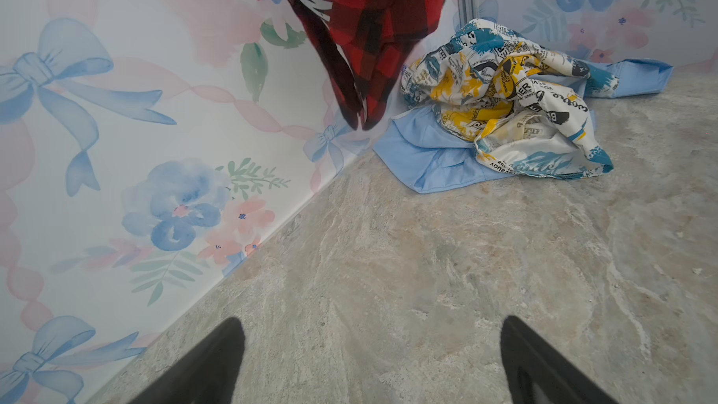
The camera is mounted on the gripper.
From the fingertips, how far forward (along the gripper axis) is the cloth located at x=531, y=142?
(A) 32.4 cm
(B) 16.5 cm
(A) 32.4 cm
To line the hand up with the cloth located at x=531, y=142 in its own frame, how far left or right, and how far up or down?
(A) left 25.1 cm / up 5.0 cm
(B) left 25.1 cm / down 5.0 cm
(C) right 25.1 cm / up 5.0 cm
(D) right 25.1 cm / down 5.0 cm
(D) right 25.1 cm / down 5.0 cm
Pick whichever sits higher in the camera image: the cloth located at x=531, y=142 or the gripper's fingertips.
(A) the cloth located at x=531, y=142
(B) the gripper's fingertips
(A) the cloth located at x=531, y=142
